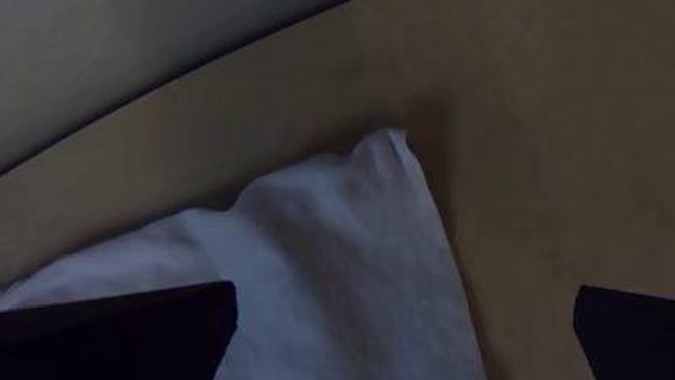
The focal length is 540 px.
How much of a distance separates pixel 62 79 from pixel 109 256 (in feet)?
0.364

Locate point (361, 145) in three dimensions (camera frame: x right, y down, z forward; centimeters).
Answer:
(1.0, -1.8, 21.9)

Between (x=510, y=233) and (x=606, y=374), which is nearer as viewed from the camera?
(x=606, y=374)

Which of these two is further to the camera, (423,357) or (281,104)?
(281,104)

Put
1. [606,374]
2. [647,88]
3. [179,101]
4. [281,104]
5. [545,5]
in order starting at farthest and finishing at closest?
[179,101]
[281,104]
[545,5]
[647,88]
[606,374]

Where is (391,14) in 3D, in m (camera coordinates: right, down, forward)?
(0.025, -0.083, 0.247)

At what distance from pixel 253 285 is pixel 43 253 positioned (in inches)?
6.32

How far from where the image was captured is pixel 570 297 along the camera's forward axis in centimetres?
18.8

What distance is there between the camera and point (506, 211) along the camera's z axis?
8.10 inches

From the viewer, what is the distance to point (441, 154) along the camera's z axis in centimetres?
22.1

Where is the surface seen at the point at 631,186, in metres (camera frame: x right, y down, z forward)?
(0.114, -0.001, 0.189)

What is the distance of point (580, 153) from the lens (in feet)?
0.656

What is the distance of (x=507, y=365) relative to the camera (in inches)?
7.50

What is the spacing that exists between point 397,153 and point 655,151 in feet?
0.345

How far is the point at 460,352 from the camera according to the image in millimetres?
196

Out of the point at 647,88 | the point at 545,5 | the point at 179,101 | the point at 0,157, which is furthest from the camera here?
the point at 0,157

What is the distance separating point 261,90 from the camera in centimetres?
26.3

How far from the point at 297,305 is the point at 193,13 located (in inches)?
6.23

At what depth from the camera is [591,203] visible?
19.4 centimetres

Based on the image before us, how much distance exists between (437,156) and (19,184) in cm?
27.4

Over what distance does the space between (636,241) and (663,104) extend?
59 millimetres

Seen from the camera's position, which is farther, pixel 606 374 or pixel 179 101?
pixel 179 101

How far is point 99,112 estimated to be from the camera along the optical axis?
322 millimetres
